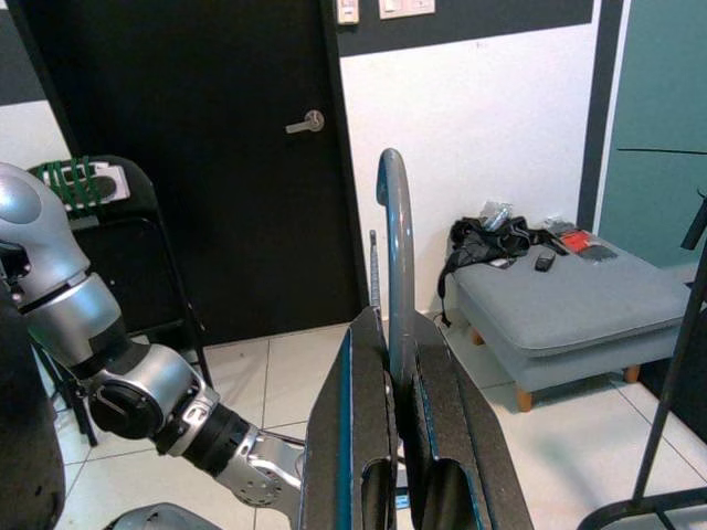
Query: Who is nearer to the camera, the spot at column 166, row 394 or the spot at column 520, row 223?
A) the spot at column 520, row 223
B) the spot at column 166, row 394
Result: B
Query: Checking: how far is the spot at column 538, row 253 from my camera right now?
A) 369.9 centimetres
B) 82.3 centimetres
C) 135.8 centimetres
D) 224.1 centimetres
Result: C
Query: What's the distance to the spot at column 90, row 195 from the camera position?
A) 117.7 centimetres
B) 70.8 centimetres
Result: A
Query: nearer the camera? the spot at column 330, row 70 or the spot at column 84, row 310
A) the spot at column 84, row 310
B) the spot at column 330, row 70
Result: A
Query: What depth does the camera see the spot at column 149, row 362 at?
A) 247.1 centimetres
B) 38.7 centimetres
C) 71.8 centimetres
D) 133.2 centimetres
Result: B
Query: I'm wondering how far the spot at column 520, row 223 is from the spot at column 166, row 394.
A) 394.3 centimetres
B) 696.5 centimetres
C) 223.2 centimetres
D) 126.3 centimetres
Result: D
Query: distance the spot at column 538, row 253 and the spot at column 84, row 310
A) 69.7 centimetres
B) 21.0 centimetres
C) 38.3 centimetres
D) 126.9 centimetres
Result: D
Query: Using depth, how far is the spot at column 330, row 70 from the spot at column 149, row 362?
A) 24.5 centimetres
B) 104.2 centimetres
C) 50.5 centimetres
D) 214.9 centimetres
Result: B
